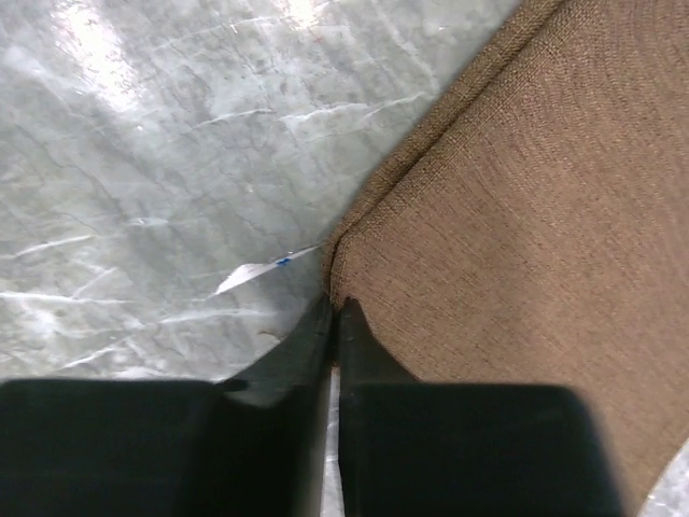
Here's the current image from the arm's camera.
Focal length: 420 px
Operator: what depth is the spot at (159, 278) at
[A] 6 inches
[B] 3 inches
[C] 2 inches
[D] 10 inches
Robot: A
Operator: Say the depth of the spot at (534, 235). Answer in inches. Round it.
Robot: 6 inches
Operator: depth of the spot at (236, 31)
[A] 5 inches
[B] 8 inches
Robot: A
